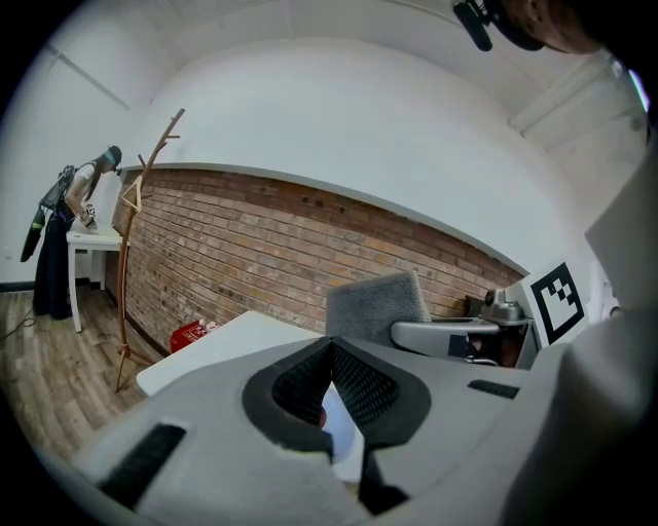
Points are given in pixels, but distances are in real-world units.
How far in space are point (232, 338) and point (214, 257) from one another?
0.52 meters

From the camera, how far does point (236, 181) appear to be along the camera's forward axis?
764 millimetres

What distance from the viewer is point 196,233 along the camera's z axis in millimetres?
768

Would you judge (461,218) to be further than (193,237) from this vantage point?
No

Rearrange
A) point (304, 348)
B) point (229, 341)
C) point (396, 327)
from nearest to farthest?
point (304, 348)
point (396, 327)
point (229, 341)

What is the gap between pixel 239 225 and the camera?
2.504 feet

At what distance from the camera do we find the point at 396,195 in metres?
0.61

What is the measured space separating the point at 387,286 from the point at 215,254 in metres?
0.93

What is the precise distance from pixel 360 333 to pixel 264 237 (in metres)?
0.73

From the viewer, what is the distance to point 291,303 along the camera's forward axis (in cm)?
74.9

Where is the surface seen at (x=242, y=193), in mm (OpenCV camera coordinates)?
(-487, -385, 764)

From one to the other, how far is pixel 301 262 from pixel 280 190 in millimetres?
402

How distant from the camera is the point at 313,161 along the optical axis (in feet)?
2.02

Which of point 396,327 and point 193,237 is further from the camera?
point 193,237

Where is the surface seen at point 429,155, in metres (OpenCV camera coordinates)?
(0.498, -0.530, 0.601)

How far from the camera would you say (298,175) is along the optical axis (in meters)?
0.62

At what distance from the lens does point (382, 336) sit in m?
0.15

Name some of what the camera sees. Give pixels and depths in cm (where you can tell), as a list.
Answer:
- cloth (376, 307): 16.8 cm
- person (76, 205)
